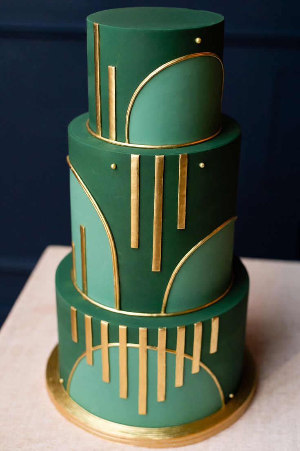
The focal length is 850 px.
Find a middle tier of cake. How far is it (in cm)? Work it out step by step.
Location: (153, 221)
Edge pixels: (150, 314), (155, 149)
Size in pixels = √((155 - 150)² + (314 - 149)²) = 165 px
Physical size ≈ 19.6 cm
Distance = focal length · physical size / size in pixels = 850 · 19.6 / 165 = 101.0 cm
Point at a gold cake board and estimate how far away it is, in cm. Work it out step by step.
Location: (152, 432)
Edge pixels: (60, 412), (241, 414)
Size in pixels = √((241 - 60)² + (414 - 412)²) = 181 px
Physical size ≈ 23.2 cm
Distance = focal length · physical size / size in pixels = 850 · 23.2 / 181 = 109.0 cm
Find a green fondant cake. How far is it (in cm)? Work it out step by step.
Location: (151, 238)
Edge pixels: (151, 443), (154, 7)
Size in pixels = √((154 - 151)² + (443 - 7)²) = 436 px
Physical size ≈ 52.2 cm
Distance = focal length · physical size / size in pixels = 850 · 52.2 / 436 = 101.8 cm
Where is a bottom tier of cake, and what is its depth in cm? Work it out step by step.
Location: (150, 363)
Edge pixels: (50, 363), (250, 366)
Size in pixels = √((250 - 50)² + (366 - 363)²) = 200 px
Physical size ≈ 25.3 cm
Distance = focal length · physical size / size in pixels = 850 · 25.3 / 200 = 107.5 cm
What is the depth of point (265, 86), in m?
1.444
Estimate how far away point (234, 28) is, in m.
1.393
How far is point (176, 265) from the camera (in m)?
1.009
